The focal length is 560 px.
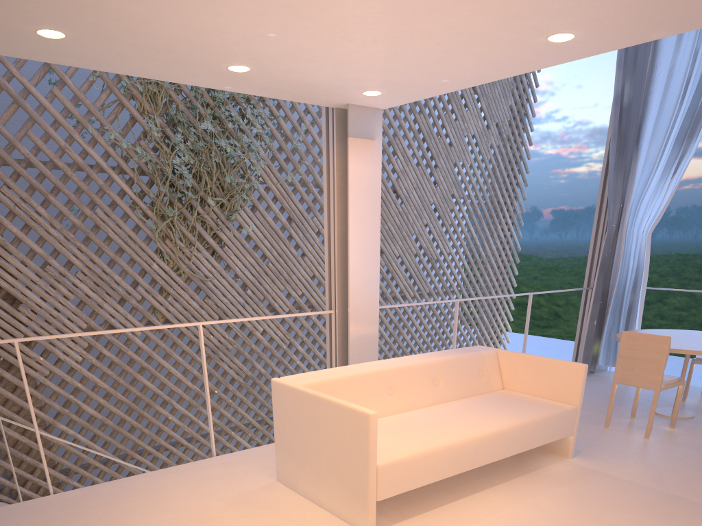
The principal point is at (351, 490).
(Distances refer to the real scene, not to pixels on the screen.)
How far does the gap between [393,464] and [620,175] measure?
8.01 feet

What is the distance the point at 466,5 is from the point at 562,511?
1.24 m

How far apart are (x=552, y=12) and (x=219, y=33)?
0.71 meters

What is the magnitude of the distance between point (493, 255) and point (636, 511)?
4443mm

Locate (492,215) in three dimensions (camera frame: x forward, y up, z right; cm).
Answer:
(513, 250, 129)

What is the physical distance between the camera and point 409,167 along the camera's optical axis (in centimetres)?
426

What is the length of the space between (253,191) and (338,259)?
5.72 ft

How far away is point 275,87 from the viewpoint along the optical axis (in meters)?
1.70

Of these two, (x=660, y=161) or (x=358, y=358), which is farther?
(x=660, y=161)

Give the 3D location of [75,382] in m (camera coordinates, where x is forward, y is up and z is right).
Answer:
(3.04, 0.58, -1.49)

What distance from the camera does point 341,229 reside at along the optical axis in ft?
6.98

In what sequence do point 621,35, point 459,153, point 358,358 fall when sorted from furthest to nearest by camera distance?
point 459,153 → point 358,358 → point 621,35

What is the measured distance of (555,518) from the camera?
65.0 inches

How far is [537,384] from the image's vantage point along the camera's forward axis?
2.11 meters

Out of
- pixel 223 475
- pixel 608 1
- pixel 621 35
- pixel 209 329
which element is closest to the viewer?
pixel 608 1

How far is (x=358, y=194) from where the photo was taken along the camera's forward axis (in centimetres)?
203

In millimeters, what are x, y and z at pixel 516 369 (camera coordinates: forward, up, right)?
(2171, 463, 637)

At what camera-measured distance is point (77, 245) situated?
113 inches

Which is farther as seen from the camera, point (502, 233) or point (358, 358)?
point (502, 233)

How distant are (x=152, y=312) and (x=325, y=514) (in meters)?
2.23

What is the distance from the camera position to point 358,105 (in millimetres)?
1924

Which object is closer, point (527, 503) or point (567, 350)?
point (527, 503)

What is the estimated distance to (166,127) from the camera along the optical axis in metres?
2.98
